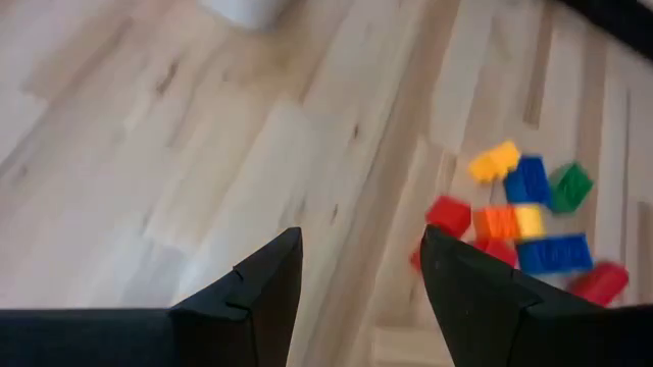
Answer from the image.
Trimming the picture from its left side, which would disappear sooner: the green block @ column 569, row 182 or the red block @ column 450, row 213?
The red block.
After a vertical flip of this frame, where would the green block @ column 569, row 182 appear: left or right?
Right.
